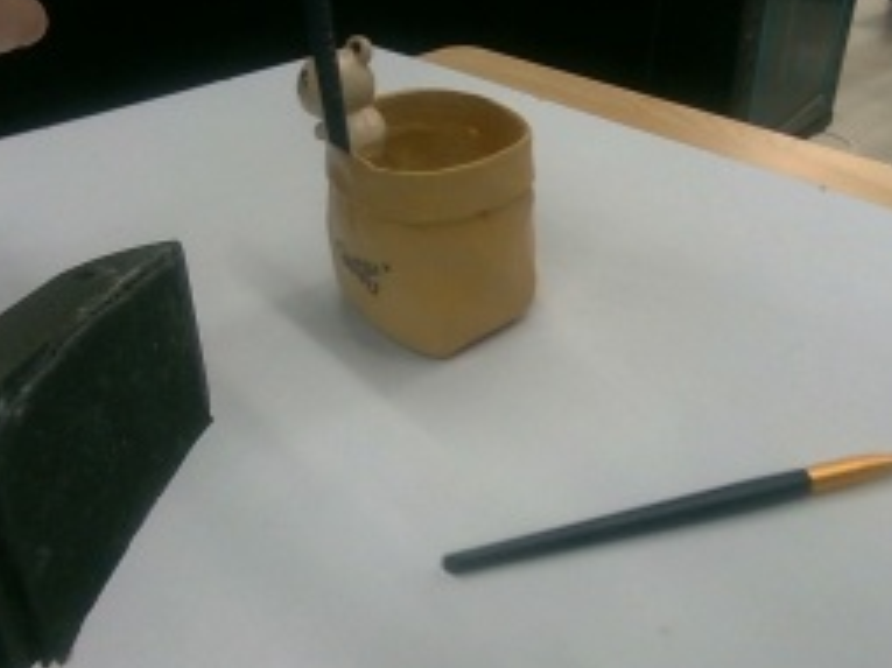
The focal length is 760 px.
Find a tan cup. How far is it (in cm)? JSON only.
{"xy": [428, 201], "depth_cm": 24.6}
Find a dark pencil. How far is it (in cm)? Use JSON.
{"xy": [701, 505], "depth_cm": 21.8}
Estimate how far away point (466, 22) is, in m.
1.506
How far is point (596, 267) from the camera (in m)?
0.337
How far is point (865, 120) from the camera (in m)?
2.330
